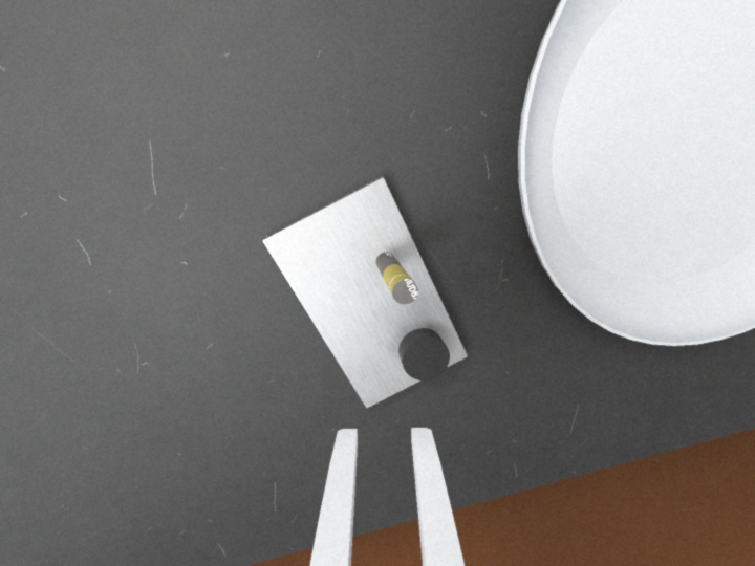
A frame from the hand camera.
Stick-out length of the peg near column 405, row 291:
0.059 metres
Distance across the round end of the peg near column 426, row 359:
0.031 metres
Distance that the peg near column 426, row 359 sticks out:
0.013 metres
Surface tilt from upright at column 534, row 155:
60°
